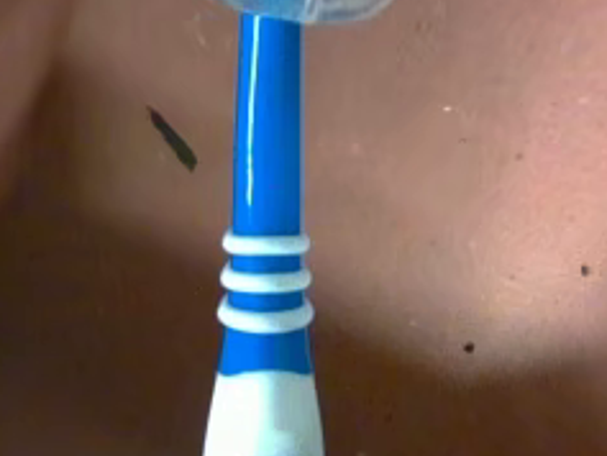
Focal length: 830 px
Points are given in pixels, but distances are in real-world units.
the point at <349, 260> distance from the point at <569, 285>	4.6 centimeters
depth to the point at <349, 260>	18.3 centimeters
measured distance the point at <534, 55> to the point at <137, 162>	8.3 centimeters
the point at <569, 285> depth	18.1 centimeters
